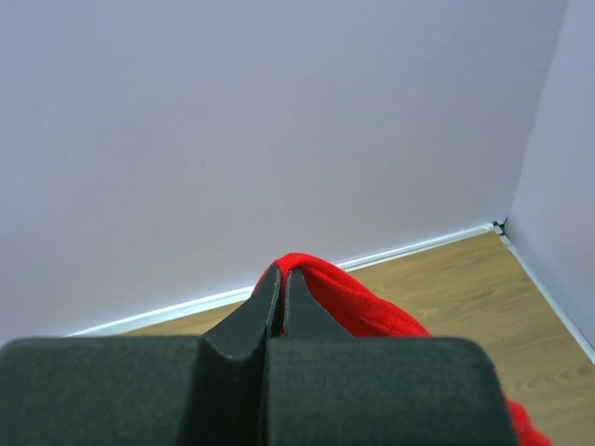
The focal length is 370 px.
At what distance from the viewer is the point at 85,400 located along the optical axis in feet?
0.10

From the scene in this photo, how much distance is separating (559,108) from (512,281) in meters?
0.31

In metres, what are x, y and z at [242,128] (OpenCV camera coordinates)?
(-0.085, -0.142, 0.538)

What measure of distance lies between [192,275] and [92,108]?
37.9 cm

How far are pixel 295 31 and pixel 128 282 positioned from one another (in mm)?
573

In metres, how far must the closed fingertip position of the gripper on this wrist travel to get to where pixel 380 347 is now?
0.12

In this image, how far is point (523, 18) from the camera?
482 millimetres

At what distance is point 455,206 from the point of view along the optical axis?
0.73 metres

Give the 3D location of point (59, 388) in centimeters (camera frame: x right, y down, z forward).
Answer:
(-2.1, 1.4, 3.1)

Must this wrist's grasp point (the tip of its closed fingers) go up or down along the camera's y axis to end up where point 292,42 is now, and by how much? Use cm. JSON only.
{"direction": "up", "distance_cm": 25.3}

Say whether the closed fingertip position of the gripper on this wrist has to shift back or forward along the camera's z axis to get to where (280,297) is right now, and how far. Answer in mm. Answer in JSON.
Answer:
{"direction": "back", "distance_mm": 36}

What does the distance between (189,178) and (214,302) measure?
12.79 inches

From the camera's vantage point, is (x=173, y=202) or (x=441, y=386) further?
(x=173, y=202)

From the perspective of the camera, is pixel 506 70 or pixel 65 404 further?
pixel 506 70

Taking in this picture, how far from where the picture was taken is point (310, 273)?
6.32 inches

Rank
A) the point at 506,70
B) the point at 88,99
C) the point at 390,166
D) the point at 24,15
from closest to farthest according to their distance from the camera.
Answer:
the point at 24,15, the point at 88,99, the point at 506,70, the point at 390,166

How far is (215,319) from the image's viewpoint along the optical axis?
2.530 ft

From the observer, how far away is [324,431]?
2.9 cm

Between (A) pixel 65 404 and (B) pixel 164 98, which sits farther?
(B) pixel 164 98

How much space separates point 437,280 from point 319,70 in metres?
0.46

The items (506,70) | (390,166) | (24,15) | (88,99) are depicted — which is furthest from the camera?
(390,166)

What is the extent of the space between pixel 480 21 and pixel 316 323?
0.54 metres

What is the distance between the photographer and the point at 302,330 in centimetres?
8.3

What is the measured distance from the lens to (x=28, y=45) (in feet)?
1.38

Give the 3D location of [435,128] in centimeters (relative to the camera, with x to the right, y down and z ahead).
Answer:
(21.9, -15.6, 58.8)

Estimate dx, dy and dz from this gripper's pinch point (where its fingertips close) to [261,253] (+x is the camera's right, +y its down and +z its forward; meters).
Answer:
(-0.071, 0.037, 0.586)

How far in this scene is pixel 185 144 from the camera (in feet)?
1.78
